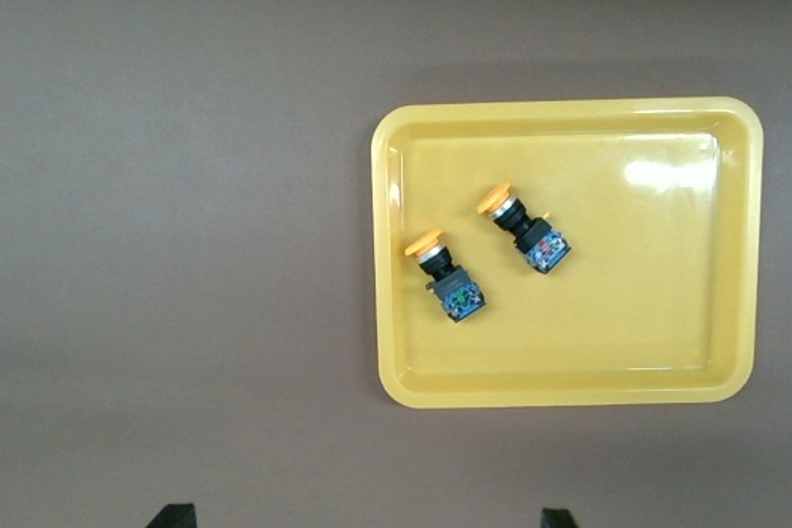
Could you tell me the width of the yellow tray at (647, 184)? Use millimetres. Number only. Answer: 336
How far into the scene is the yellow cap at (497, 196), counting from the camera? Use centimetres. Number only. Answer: 50.0
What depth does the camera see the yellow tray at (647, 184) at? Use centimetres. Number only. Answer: 52.7
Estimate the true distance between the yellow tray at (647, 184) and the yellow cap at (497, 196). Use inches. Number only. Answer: 5.7
